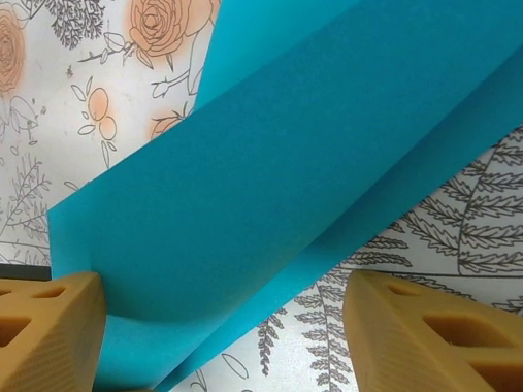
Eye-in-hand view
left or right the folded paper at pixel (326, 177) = Right
